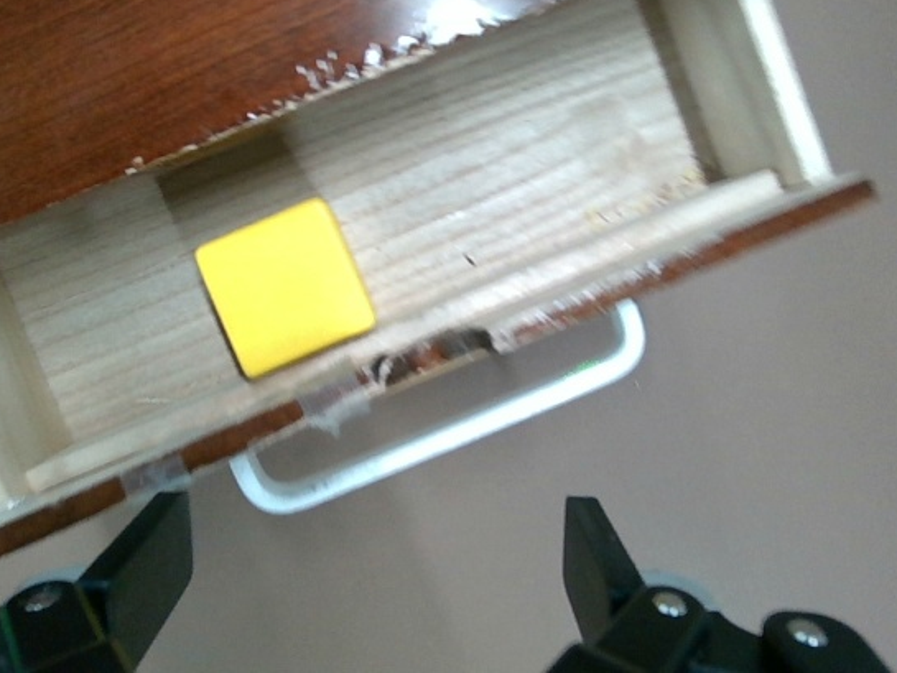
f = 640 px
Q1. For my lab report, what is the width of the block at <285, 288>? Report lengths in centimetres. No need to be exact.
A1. 5 centimetres

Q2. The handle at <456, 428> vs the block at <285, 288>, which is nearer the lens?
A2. The block

